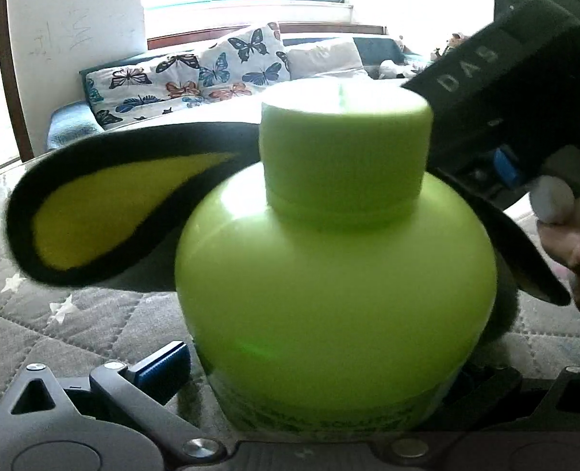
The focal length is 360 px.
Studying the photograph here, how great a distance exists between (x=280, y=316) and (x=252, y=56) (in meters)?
2.378

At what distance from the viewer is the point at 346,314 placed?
60 mm

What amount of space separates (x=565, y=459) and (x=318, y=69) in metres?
2.625

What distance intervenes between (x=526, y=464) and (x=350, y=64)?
9.247 ft

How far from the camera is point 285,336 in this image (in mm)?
63

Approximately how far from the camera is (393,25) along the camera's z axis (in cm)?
373.8

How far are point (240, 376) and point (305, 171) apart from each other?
4.3cm

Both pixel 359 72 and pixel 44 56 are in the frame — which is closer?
pixel 44 56

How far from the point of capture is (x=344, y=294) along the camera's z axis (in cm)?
6.1

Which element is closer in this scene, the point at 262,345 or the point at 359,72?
the point at 262,345

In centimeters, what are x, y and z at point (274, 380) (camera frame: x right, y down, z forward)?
(-0.3, 2.8, 6.5)

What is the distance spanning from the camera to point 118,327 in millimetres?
175

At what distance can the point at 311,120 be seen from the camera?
0.179 ft

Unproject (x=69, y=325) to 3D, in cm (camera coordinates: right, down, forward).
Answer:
(-12.9, 5.0, 17.5)

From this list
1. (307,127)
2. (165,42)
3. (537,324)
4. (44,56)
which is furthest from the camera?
(165,42)

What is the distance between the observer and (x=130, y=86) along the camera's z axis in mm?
1817

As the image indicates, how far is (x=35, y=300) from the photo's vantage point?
0.632 ft

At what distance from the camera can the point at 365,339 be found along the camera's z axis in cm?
6.0

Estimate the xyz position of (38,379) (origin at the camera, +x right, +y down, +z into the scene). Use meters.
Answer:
(-0.073, 0.039, 0.077)

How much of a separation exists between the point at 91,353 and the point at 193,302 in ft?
0.419

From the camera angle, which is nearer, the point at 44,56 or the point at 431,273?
the point at 431,273

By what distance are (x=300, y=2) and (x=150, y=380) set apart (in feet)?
13.860

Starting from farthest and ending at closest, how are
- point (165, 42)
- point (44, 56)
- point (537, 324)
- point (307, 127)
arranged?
point (165, 42)
point (44, 56)
point (537, 324)
point (307, 127)
